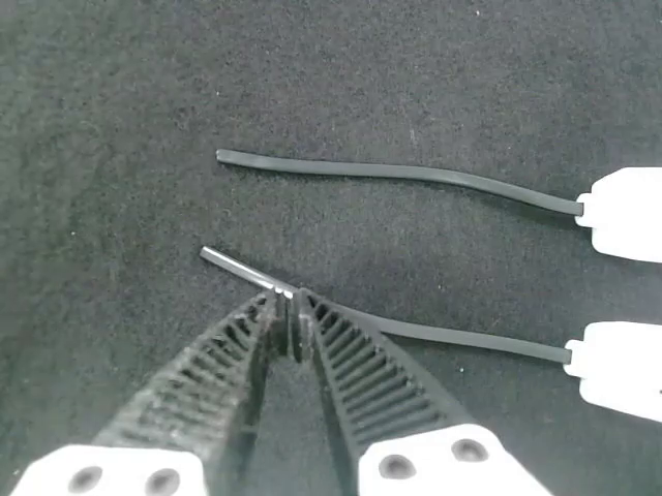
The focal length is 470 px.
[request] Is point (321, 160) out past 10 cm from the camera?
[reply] yes
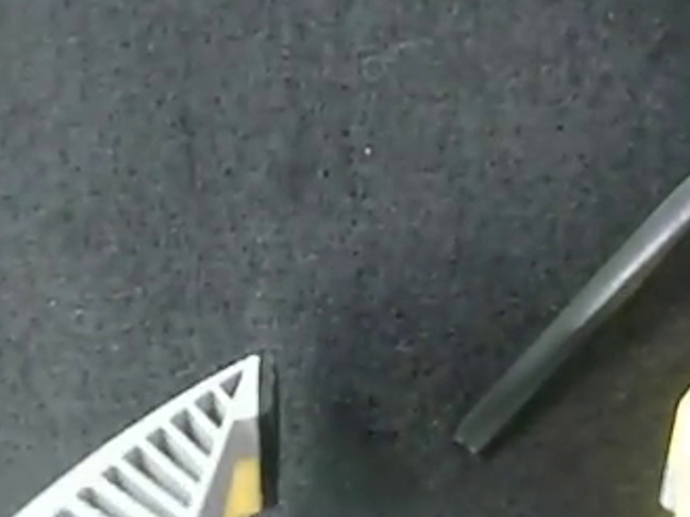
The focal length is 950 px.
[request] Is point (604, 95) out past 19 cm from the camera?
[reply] no
